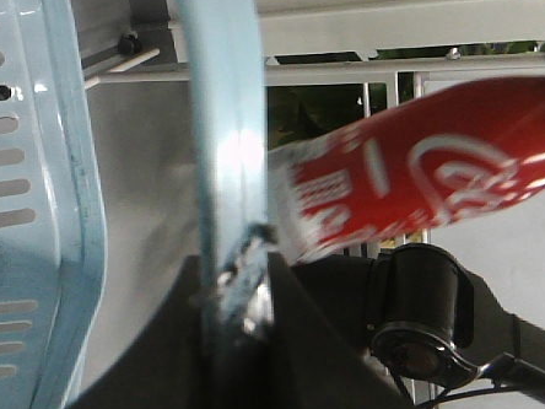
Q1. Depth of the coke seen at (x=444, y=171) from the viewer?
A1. 25.2 centimetres.

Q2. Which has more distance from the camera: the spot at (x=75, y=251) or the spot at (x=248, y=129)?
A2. The spot at (x=75, y=251).

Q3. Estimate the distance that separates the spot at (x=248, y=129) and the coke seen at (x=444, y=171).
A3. 17.7 centimetres.

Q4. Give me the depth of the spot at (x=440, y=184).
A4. 25.6 centimetres.

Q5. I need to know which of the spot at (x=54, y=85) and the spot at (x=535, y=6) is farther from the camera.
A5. The spot at (x=535, y=6).

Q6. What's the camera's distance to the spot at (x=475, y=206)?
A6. 25.6 centimetres.

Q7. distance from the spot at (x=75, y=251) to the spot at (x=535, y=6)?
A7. 101.8 centimetres.

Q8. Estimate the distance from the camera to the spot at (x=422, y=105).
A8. 26.2 centimetres.

